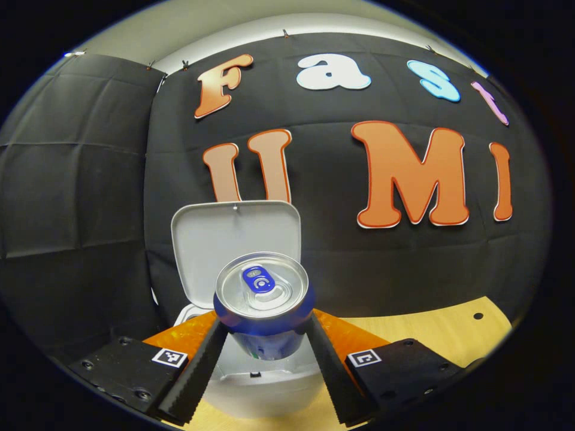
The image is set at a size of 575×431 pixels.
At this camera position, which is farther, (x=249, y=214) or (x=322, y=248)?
(x=322, y=248)

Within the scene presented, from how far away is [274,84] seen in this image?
53.4 cm

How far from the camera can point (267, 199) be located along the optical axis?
578 millimetres

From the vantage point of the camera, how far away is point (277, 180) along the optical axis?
0.541m

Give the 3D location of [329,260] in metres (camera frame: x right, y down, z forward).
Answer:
(0.130, 0.156, 0.564)

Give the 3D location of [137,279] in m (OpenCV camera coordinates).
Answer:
(-0.616, 0.309, 0.575)

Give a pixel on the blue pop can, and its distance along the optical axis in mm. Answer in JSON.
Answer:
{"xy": [262, 299], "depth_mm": 97}

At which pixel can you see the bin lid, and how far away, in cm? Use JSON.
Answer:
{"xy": [235, 239], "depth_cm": 29.8}

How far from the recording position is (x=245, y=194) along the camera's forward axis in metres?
0.611

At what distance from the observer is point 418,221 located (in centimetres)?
45.4

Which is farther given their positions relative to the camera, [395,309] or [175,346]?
[395,309]

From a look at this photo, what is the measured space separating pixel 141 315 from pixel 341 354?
90.4 centimetres

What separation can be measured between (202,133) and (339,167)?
1.738ft

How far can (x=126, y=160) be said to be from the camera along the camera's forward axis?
546 millimetres

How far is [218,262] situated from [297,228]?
149mm

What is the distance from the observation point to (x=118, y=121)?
1.518 ft

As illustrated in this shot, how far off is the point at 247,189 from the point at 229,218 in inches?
13.17

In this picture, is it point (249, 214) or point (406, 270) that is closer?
point (249, 214)

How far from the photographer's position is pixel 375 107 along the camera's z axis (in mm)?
445

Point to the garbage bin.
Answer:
(265, 389)
